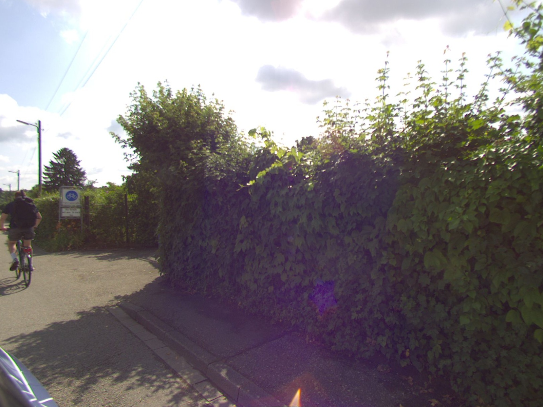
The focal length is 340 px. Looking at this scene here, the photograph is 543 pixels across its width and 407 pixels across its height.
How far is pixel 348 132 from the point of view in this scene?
10.3ft

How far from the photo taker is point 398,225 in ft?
8.57

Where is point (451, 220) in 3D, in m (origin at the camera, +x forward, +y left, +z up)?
(2.26, -1.23, -0.12)

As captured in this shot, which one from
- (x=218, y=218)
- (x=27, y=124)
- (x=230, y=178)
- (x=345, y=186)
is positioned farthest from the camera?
(x=27, y=124)

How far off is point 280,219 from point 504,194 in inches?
91.7

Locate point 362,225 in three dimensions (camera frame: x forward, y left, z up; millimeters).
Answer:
(2936, -798, -190)

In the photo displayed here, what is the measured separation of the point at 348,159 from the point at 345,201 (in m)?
0.41

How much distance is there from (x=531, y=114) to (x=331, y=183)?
5.32 feet

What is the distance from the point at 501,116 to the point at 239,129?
10.5ft

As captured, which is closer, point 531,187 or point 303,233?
point 531,187

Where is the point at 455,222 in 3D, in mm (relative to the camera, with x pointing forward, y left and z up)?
(2221, -1239, -123)

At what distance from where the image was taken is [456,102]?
2640mm

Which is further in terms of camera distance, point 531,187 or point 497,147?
point 497,147

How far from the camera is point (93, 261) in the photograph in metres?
9.33

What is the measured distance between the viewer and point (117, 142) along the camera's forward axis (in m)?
6.29

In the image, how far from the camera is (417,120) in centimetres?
266

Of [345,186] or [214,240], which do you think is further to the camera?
[214,240]

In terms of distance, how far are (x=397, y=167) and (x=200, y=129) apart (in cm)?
370

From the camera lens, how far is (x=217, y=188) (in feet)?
15.0

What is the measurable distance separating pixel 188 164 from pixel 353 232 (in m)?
3.28

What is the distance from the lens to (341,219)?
3.21 metres

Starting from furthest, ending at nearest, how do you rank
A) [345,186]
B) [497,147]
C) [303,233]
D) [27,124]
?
1. [27,124]
2. [303,233]
3. [345,186]
4. [497,147]

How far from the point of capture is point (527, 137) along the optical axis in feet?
6.60
